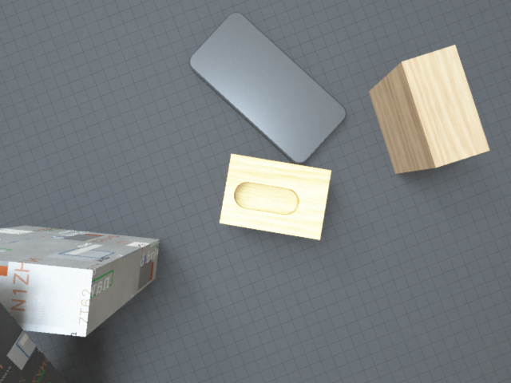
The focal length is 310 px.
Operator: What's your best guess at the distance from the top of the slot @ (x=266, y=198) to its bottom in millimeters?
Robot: 14
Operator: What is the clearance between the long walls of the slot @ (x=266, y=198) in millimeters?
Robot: 20
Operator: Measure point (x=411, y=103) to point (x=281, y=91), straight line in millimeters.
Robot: 112
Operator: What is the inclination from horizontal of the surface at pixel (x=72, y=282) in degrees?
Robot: 0
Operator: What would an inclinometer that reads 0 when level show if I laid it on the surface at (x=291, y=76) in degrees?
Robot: 0
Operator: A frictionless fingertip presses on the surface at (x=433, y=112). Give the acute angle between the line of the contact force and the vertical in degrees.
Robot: 0
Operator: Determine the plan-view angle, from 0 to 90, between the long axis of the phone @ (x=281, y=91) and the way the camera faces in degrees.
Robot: 48
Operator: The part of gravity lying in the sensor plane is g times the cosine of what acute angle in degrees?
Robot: 89
